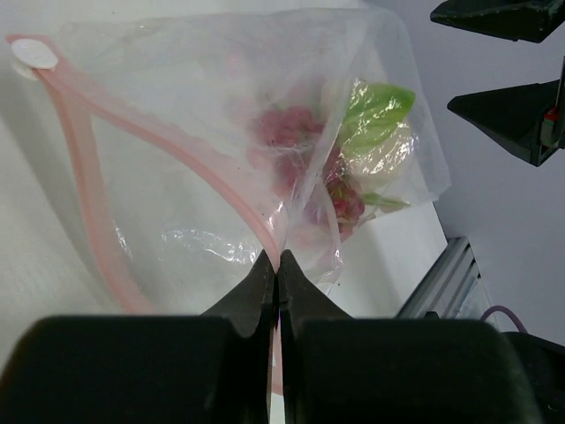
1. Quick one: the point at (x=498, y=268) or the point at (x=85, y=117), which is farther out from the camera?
In this photo, of the point at (x=85, y=117) and the point at (x=498, y=268), the more distant one is the point at (x=498, y=268).
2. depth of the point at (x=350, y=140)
From the look of it, the point at (x=350, y=140) is 31.4 centimetres from the camera.
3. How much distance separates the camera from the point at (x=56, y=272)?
The range from the camera to the point at (x=56, y=272) is 18.1 centimetres.
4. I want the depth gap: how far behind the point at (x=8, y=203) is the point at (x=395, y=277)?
In this image, the point at (x=395, y=277) is behind the point at (x=8, y=203) by roughly 23.7 centimetres.
